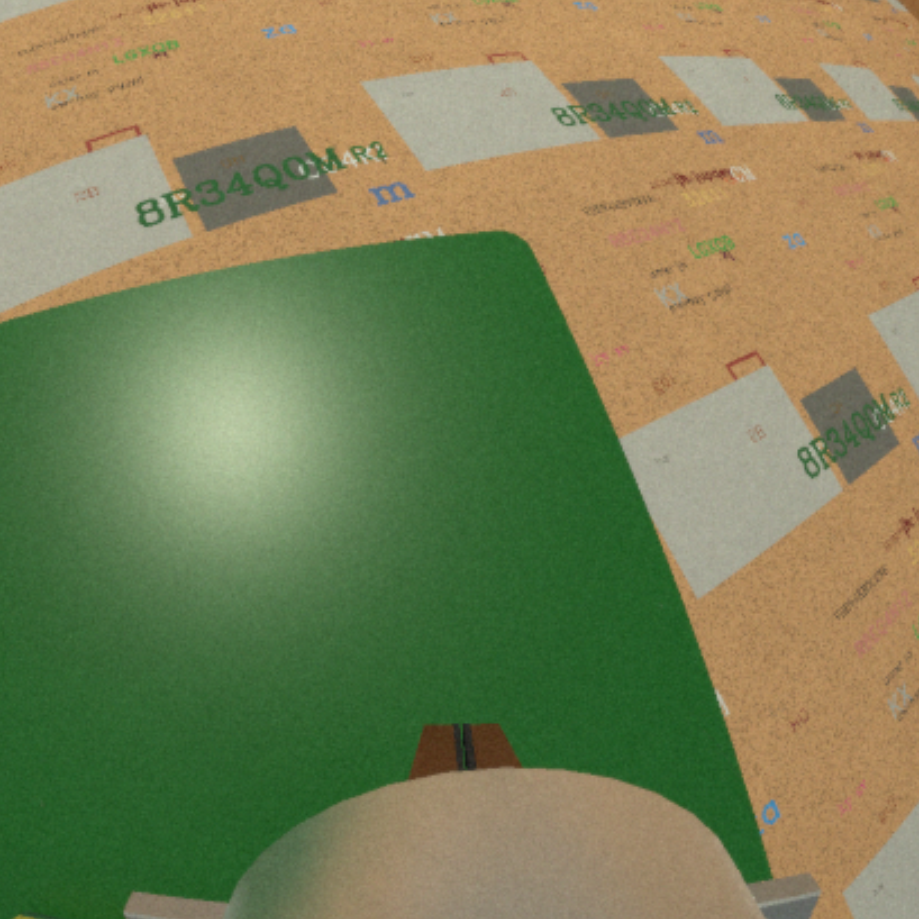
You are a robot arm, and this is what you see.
The approach depth from the fingertips to the point at [340, 212] is about 17.0 centimetres.
The left/right displacement of the point at [246, 108] relative to the tool tip is 9.5 centimetres left.
Counting only the direction the gripper points, the point at [246, 108] is ahead of the jaw tips by 19.5 centimetres.
Relative to the end effector, the point at [340, 212] falls on the left.
The up/down offset of the point at [246, 108] from the tool axis, in the gripper's frame, is 21.4 centimetres up.
Relative to where the jaws point in the wrist view, the point at [340, 212] is 15.1 centimetres up.
